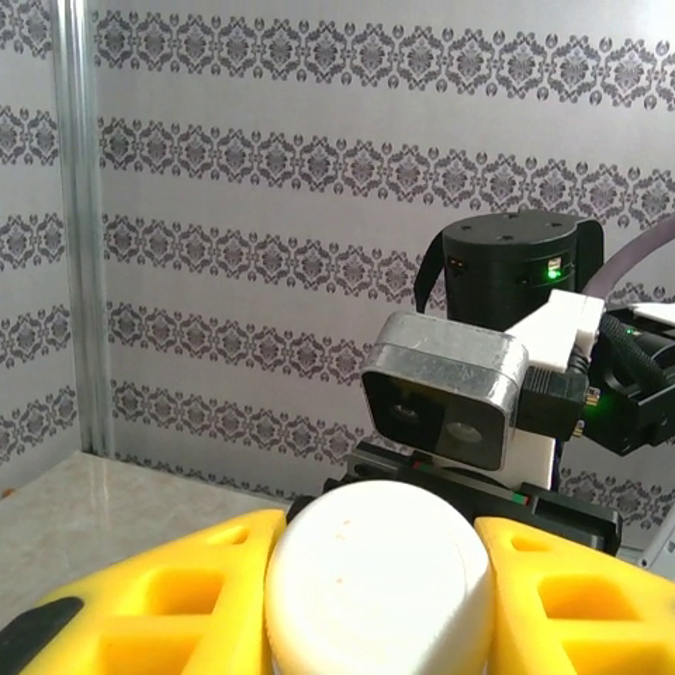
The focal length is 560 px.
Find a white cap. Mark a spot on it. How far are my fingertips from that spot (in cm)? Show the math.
Where the fingertips would meet: pixel (380, 544), depth ≈ 9.4 cm
White cap: pixel (378, 577), depth ≈ 7.0 cm
Ahead = object depth − fingertip depth = 7.0 − 9.4 = -2.4 cm
Right of the fingertips ≈ 0.0 cm
Down from the fingertips ≈ -0.4 cm
Distance = √(ahead² + right² + down²) = √((-2.4)² + 0.0² + (-0.4)²) = 2.4 cm
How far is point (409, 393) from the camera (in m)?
0.15
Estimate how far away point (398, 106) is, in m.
0.68
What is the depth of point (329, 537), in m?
0.07
